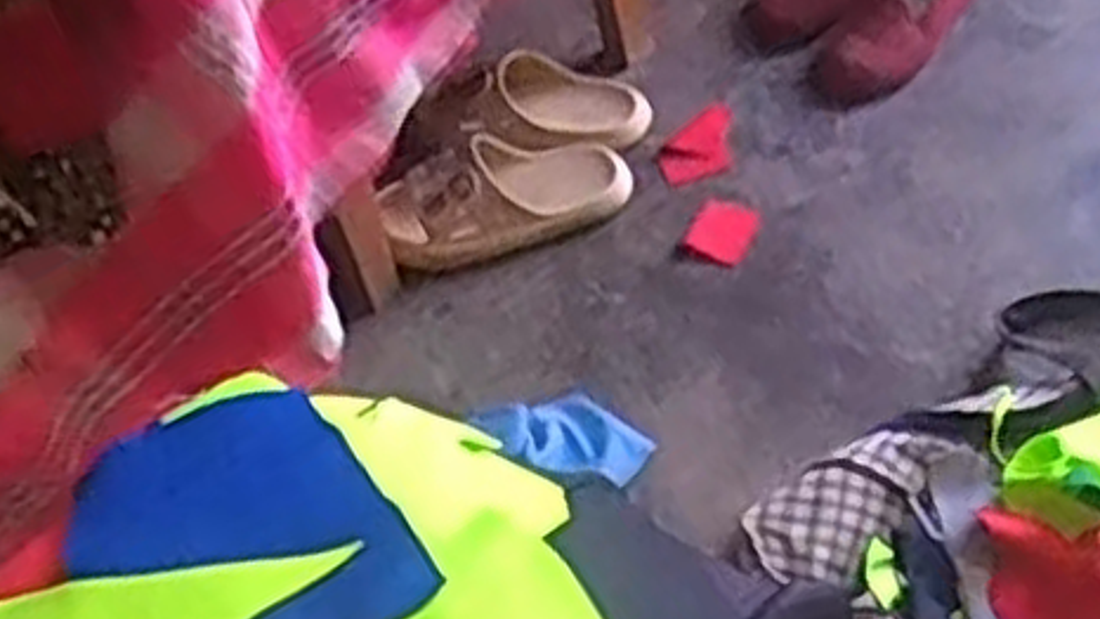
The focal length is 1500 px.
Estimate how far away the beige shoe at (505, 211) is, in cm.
124.4
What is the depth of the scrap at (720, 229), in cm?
124.4
